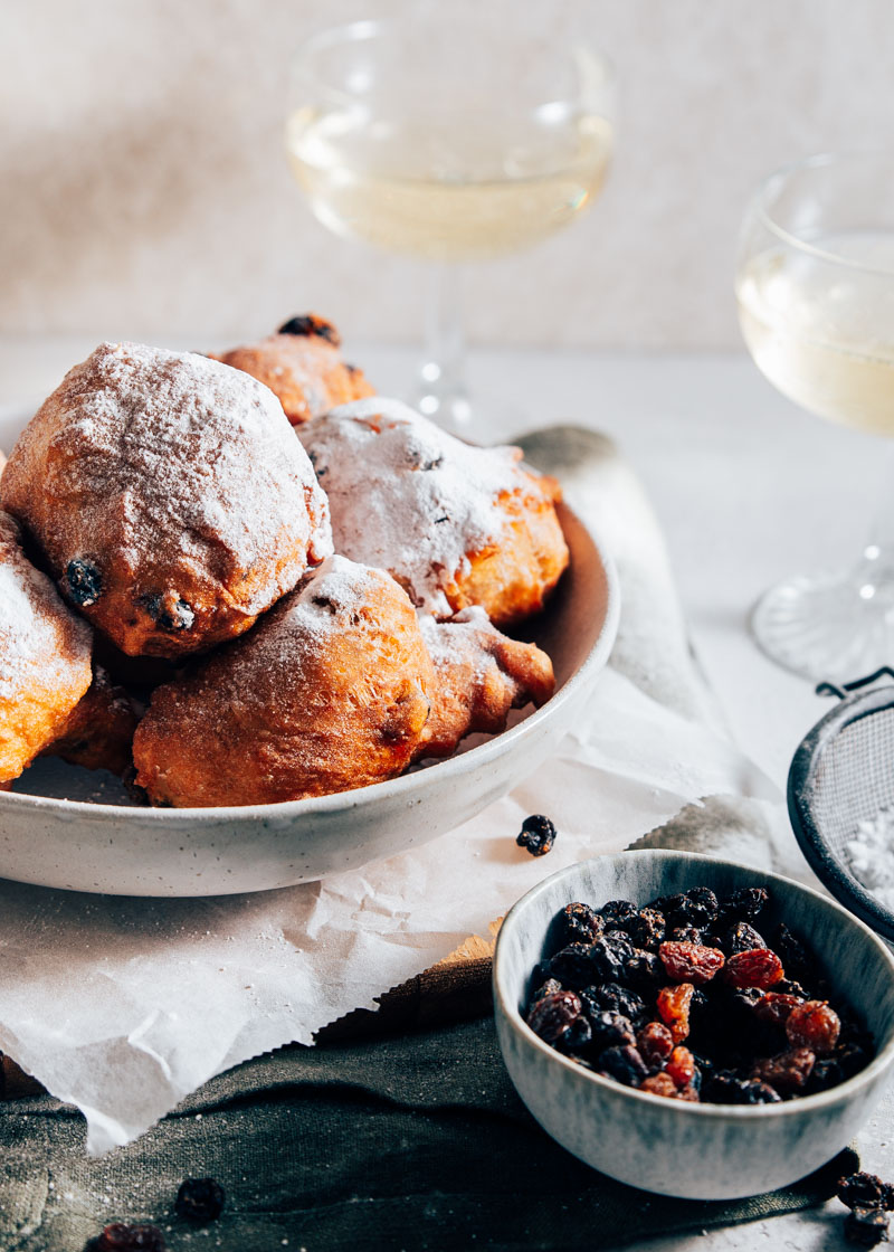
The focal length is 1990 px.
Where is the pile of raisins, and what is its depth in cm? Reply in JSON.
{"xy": [694, 999], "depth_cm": 41.5}
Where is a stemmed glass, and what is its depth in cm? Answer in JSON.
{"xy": [447, 150], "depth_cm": 73.9}
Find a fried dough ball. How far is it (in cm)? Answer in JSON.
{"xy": [294, 700], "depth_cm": 43.2}
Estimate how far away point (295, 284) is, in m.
0.84
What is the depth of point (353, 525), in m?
0.48
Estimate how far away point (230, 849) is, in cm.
42.5
